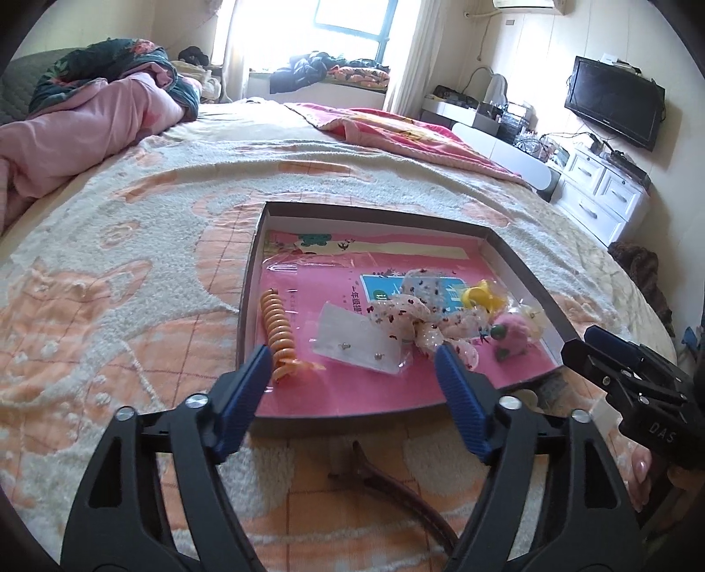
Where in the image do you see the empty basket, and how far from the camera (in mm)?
not in the image
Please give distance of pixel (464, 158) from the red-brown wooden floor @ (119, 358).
not in this picture
Does pixel (572, 246) sit beyond the 1000 mm mark from the camera? Answer yes or no.
no
Where in the image do you see a bed, and how far from the camera (in mm)?
(132, 273), 208 mm
